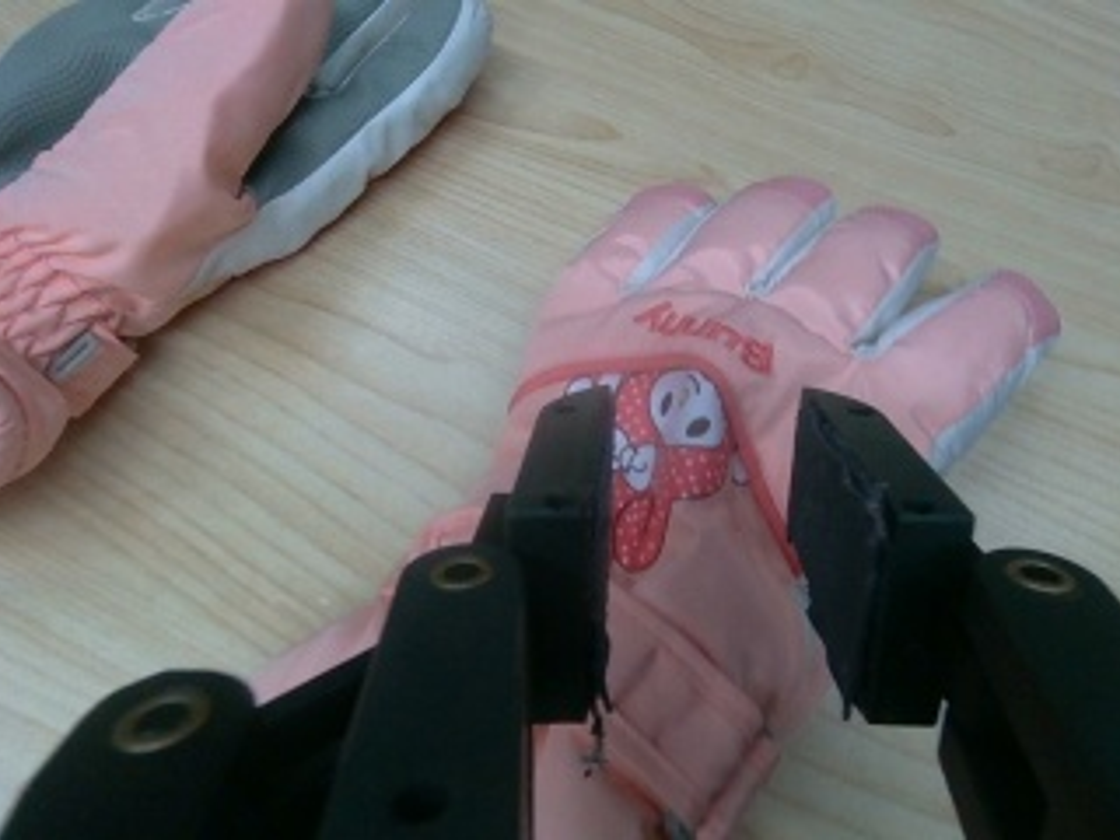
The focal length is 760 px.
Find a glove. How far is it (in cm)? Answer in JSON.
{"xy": [180, 131], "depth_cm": 17.4}
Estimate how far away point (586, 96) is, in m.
0.25
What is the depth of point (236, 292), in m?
0.21
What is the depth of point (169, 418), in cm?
19.4
